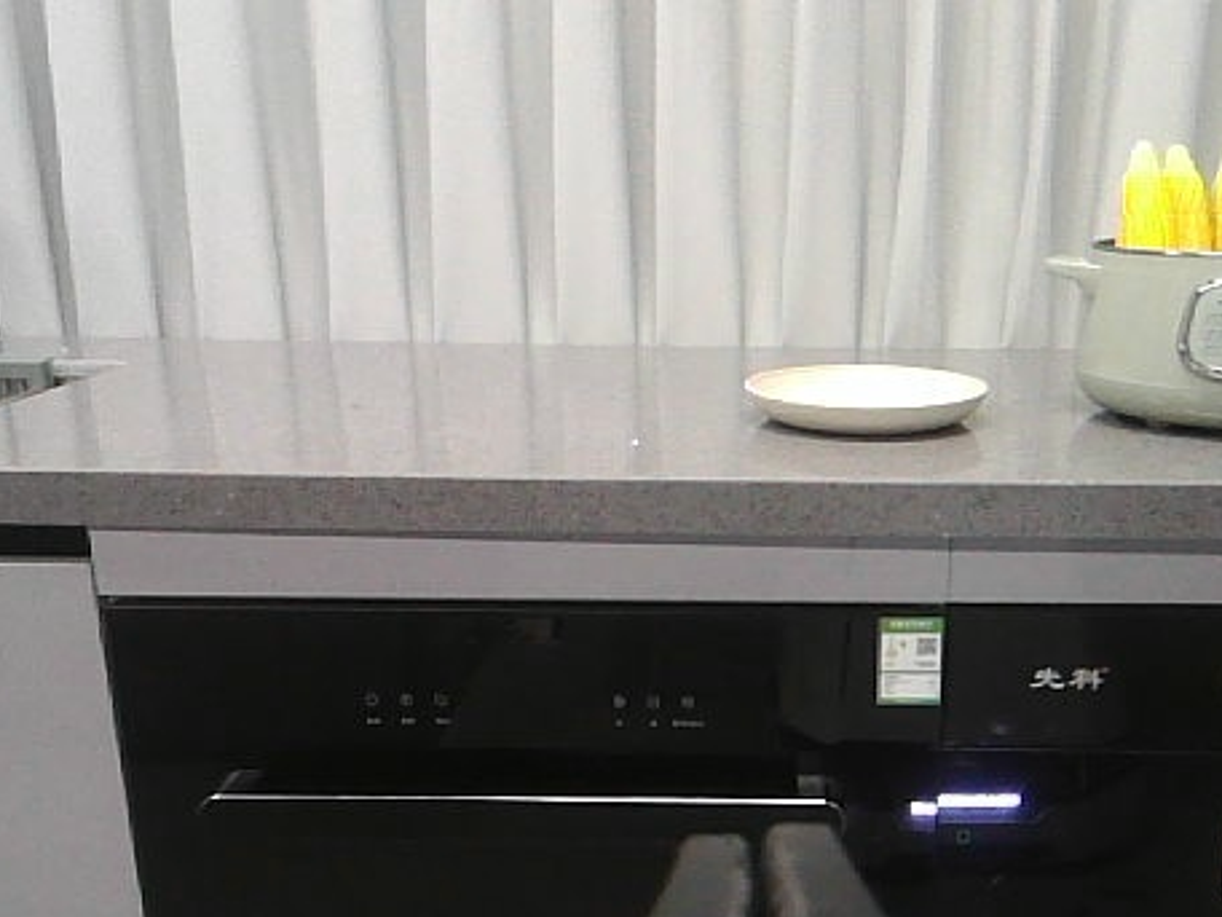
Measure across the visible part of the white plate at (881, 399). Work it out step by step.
Real size ≈ 17.6 cm
Edge pixels: (754, 399), (984, 399)
Size in pixels = 984 − 754 = 230 px
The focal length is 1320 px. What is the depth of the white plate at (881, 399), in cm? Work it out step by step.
Distance from the camera = focal length × real size ÷ size in pixels = 1320 × 17.6 ÷ 230 = 101.0 cm
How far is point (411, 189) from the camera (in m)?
1.458
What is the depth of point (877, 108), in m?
1.407
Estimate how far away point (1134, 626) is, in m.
0.909
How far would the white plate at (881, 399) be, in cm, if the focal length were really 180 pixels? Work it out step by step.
Distance from the camera = focal length × real size ÷ size in pixels = 180 × 17.6 ÷ 230 = 13.8 cm
